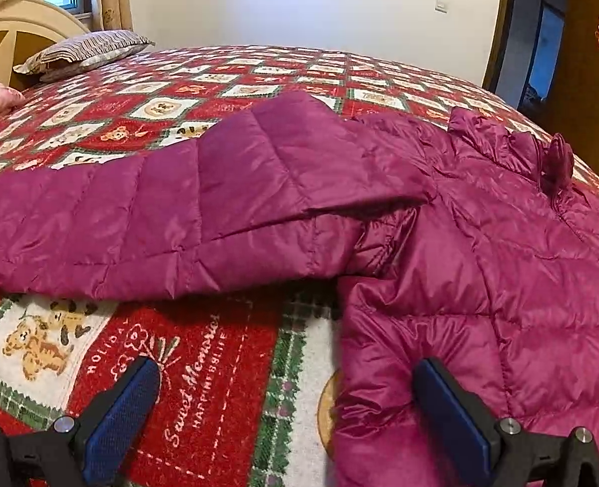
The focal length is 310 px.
distance from camera to point (193, 50) = 37.9 inches
point (42, 280) distance from lens = 4.6 inches
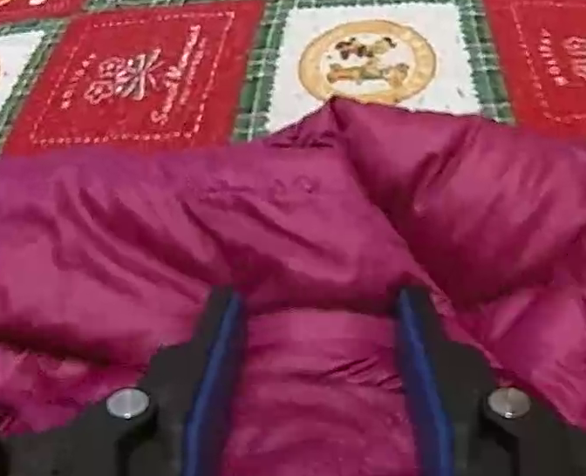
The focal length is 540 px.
distance from camera to point (64, 31) = 8.9 inches
point (322, 259) distance from lens = 4.7 inches
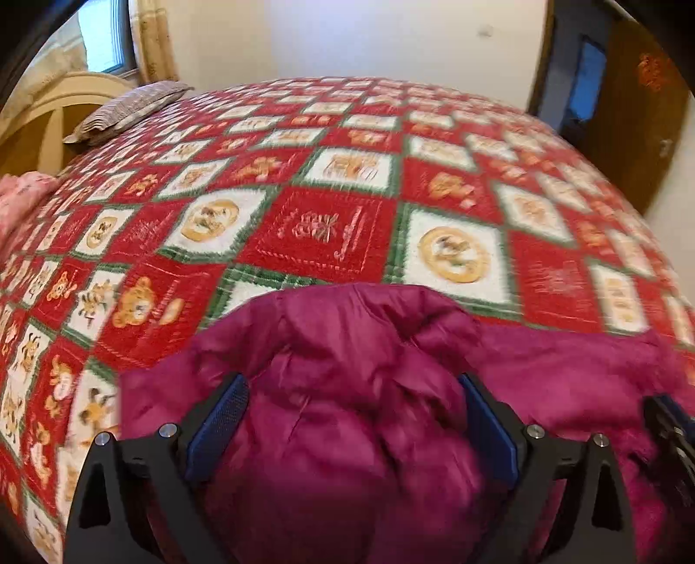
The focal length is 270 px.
distance from camera to point (243, 329) = 4.4 inches
point (129, 281) distance from lens = 6.0 inches
